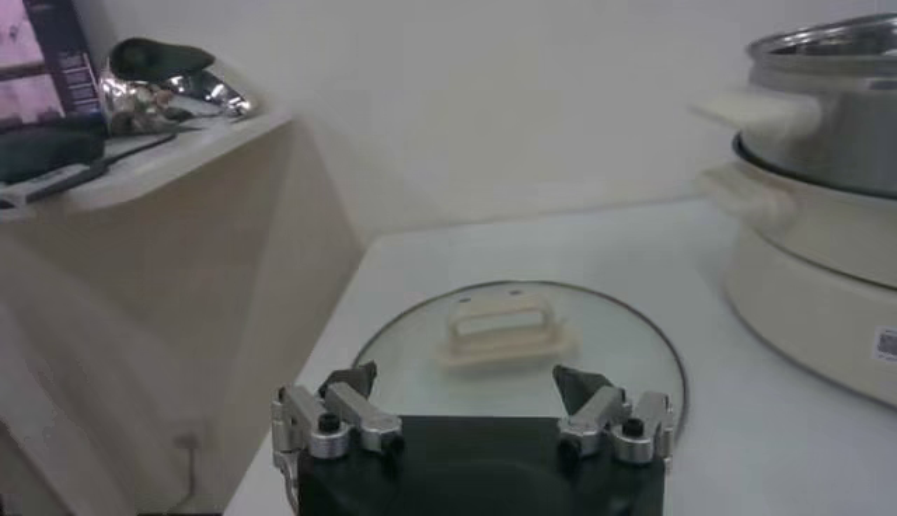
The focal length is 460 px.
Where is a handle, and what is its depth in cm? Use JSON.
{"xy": [749, 199], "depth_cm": 31.5}
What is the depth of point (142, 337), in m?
0.846
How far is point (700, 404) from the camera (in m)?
0.330
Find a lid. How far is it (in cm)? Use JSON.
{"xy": [466, 354], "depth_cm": 37.1}
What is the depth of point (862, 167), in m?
0.257
